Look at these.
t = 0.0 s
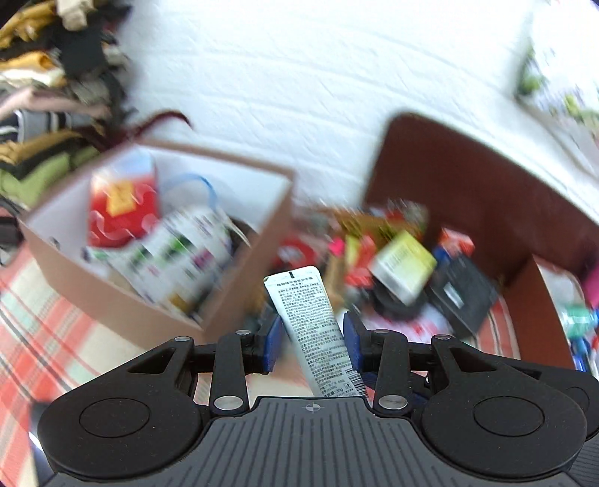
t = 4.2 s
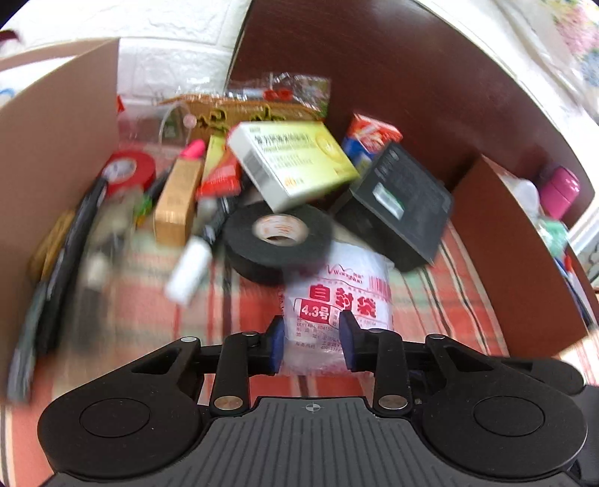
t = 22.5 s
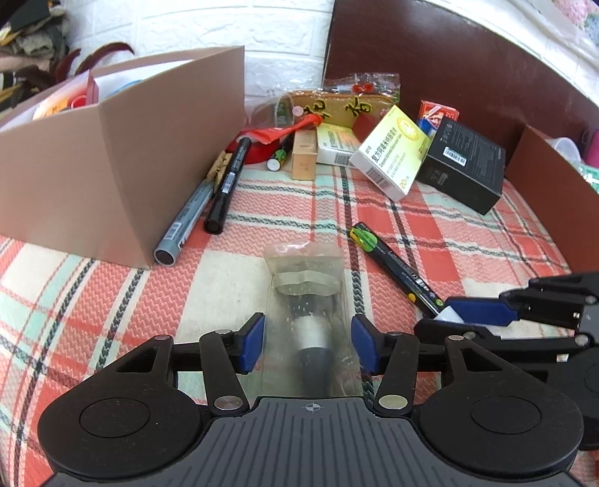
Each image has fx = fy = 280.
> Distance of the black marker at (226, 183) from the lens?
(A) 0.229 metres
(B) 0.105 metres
(A) 0.229 metres
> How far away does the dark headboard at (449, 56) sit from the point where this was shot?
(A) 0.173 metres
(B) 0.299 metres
(B) 0.299 metres
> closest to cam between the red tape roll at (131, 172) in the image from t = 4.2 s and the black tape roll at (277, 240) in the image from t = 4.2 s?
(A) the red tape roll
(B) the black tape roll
(B) the black tape roll
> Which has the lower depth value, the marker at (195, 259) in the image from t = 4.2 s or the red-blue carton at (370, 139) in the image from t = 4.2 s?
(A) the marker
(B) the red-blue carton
(A) the marker
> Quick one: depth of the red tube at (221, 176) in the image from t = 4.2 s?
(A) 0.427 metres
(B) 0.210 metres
(B) 0.210 metres
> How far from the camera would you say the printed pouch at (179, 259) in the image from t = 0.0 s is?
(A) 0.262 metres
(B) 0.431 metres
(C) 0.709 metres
(A) 0.262 metres
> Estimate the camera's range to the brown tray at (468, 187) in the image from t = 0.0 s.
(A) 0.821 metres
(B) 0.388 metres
(B) 0.388 metres
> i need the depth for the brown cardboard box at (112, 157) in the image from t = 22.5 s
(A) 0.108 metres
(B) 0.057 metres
(A) 0.108 metres
